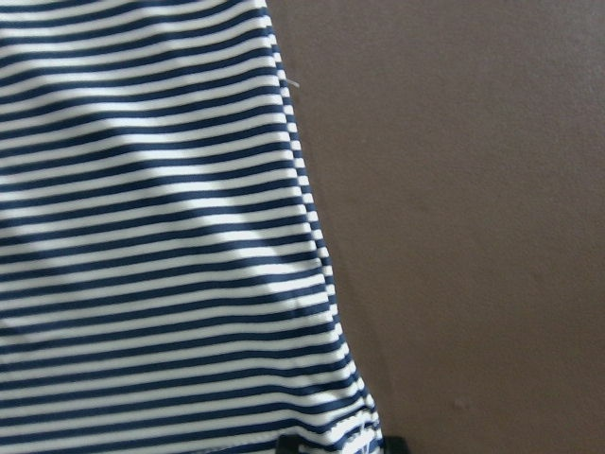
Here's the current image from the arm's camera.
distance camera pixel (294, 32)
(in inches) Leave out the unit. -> 6.1
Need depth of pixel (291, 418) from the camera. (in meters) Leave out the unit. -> 0.144
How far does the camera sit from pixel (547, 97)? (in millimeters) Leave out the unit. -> 151
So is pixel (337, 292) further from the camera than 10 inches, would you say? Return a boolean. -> False
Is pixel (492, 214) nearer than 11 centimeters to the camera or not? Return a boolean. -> False
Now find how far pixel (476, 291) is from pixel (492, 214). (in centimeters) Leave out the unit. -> 2.7
